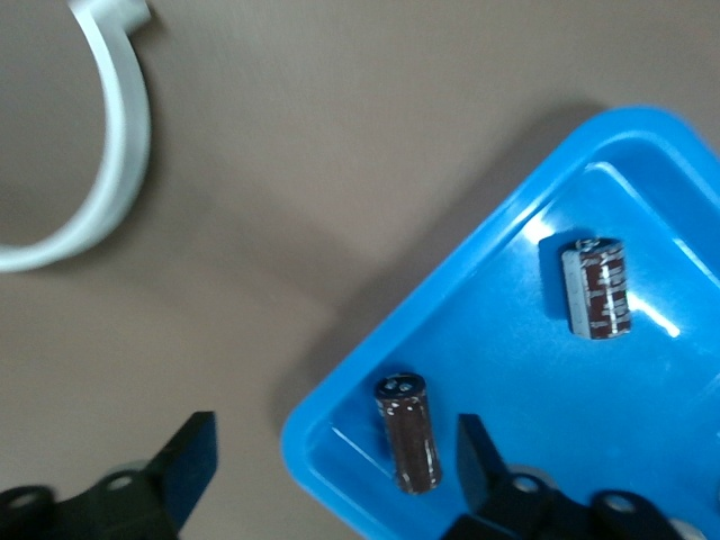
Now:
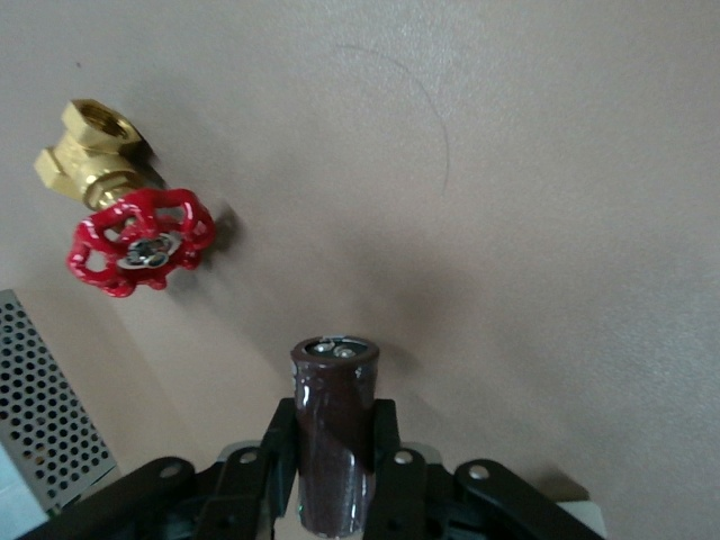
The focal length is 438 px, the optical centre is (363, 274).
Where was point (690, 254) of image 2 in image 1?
out of view
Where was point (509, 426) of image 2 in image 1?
out of view
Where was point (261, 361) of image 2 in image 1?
out of view
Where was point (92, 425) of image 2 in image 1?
out of view
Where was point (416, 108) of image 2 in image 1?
out of view
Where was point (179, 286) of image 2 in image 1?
out of view
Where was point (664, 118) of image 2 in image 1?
out of view
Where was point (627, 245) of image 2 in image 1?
out of view
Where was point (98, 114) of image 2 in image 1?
out of view
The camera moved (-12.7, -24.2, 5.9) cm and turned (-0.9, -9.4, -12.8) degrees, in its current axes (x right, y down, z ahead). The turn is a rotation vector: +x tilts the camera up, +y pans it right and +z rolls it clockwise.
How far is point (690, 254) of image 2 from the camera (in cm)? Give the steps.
Same point in image 1: out of view, so can't triangulate
Estimated depth: about 14.0 cm
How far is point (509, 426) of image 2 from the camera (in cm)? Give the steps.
Same point in image 1: out of view, so can't triangulate
Estimated depth: about 16.9 cm
